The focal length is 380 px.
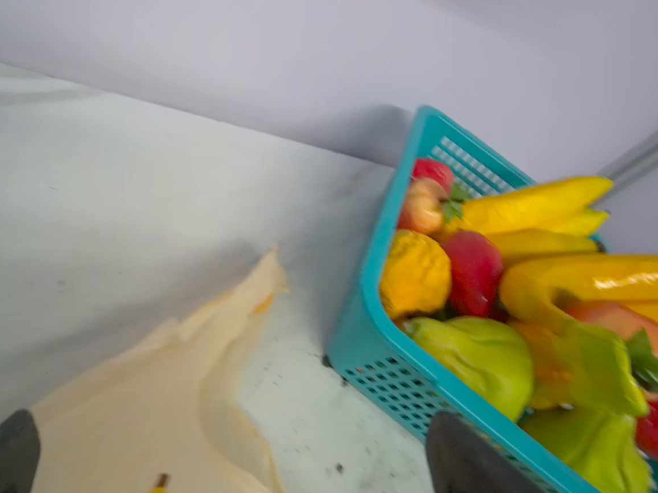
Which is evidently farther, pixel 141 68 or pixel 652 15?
pixel 652 15

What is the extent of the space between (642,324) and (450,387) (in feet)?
0.52

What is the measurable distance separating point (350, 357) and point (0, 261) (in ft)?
0.86

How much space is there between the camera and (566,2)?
0.49m

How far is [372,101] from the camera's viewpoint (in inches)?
20.39

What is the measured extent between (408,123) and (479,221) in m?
0.21

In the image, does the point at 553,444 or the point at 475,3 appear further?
the point at 475,3

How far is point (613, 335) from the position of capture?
27.0cm

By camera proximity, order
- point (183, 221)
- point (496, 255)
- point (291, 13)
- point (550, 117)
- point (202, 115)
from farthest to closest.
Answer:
point (550, 117)
point (202, 115)
point (291, 13)
point (496, 255)
point (183, 221)

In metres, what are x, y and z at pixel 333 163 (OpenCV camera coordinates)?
(0.002, -0.103, 0.519)

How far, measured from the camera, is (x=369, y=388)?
33.2cm

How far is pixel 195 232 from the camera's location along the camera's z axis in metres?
0.33

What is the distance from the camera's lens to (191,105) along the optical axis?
42.8 centimetres

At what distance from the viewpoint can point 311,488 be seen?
0.28m

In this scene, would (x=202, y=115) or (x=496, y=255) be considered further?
(x=202, y=115)

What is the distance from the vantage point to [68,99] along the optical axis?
12.78 inches

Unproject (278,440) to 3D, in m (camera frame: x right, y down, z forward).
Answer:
(-0.039, 0.129, 0.285)

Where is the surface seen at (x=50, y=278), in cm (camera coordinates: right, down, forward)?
(-19.7, 2.2, 23.9)

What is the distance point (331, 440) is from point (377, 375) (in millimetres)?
58

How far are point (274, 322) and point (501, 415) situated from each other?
0.16 metres

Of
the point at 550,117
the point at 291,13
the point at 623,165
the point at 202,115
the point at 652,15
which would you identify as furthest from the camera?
the point at 623,165

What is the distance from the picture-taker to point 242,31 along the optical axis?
0.38m

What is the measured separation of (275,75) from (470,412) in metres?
0.36
